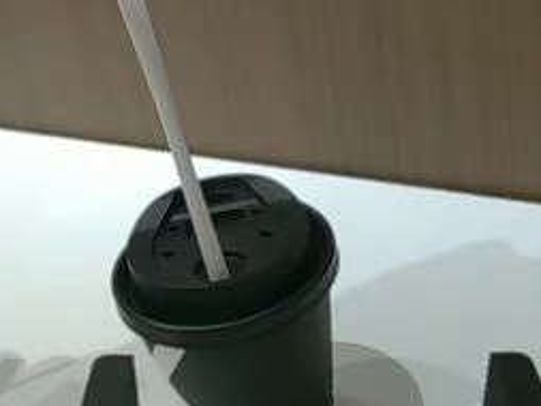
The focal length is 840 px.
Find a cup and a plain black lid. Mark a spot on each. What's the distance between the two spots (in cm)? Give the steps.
Cup: pixel (238, 345), depth ≈ 30.5 cm
Plain black lid: pixel (276, 238), depth ≈ 31.4 cm
Offset across the image ≈ 4.1 cm
Depth offset = 31.4 - 30.5 = 0.9 cm
Straight-line distance = √(offset across the image² + depth offset²) = √(4.1² + 0.9²) = 4.2 cm
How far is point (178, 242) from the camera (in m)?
0.326
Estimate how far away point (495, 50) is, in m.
0.452
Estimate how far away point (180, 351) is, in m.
0.312
